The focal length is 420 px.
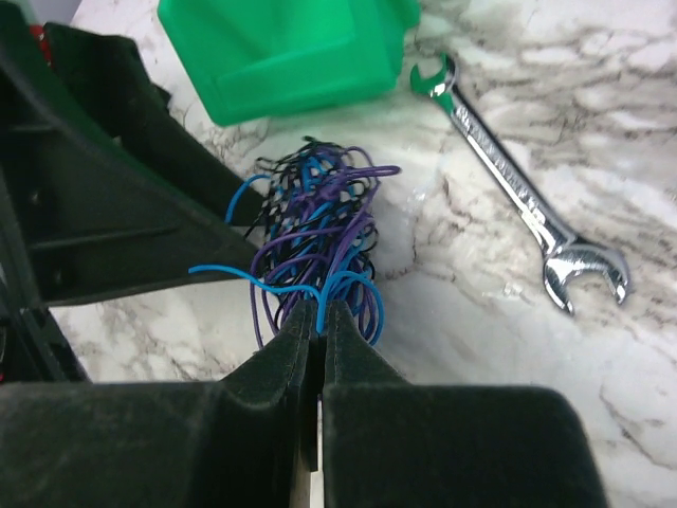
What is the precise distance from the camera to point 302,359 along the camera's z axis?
0.09 meters

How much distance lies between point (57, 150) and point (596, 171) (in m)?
0.20

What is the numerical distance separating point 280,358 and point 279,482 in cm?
3.1

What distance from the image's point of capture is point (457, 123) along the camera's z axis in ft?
0.67

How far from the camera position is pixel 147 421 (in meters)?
0.03

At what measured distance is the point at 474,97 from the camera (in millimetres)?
202

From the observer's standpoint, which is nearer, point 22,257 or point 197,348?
point 22,257

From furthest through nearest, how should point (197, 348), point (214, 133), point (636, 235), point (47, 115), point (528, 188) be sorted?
1. point (214, 133)
2. point (197, 348)
3. point (528, 188)
4. point (636, 235)
5. point (47, 115)

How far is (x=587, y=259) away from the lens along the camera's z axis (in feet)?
0.53

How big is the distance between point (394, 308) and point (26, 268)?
14.9 centimetres

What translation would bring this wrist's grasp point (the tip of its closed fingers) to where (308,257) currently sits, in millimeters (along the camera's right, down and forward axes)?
(-7, -19, 11)

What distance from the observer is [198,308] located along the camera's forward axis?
10.63 inches

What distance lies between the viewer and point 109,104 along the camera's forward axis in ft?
0.67

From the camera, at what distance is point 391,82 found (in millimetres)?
195

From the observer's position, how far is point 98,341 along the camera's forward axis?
1.044 ft

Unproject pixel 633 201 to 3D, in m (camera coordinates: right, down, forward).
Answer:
(0.114, -0.021, 0.160)

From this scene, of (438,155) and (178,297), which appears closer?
(438,155)

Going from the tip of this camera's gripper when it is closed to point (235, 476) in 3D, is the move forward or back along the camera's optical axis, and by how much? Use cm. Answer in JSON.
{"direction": "back", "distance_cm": 10.4}

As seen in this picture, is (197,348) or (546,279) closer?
(546,279)

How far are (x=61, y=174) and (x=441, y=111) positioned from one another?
0.557ft

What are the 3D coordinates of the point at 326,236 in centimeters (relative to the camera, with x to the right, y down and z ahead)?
(-0.6, -0.8, 16.3)

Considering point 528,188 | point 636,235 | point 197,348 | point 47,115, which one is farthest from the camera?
point 197,348

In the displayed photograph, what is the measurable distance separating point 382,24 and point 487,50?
5.8 cm

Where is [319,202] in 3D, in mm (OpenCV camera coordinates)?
(-9, -22, 168)

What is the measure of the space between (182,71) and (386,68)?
22.2 cm

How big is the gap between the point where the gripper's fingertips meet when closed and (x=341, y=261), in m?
0.02

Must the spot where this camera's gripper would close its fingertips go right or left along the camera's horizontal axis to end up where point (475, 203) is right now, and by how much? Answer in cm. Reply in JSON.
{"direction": "right", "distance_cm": 6.8}
